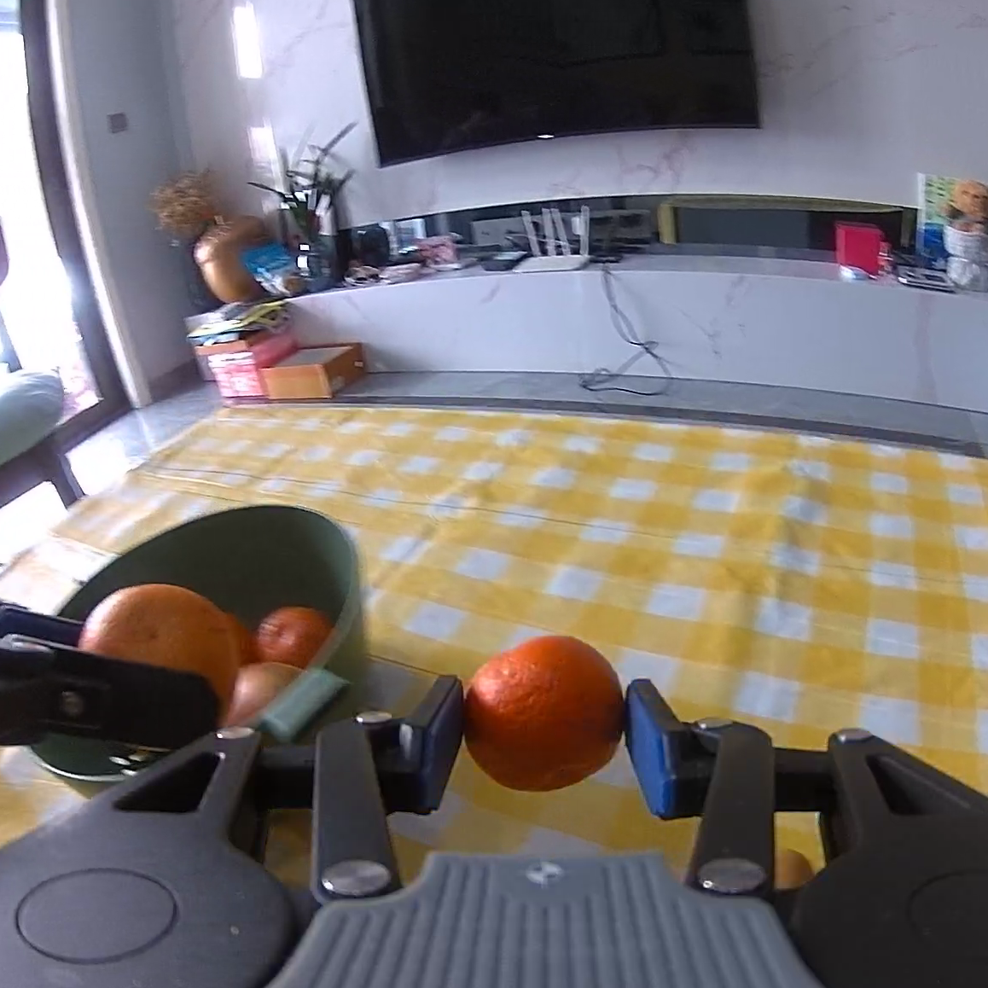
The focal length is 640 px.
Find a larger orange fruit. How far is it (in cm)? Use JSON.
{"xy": [543, 707], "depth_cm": 13.5}
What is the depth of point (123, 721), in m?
0.103
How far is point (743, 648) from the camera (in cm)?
31.5
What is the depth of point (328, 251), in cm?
205.4
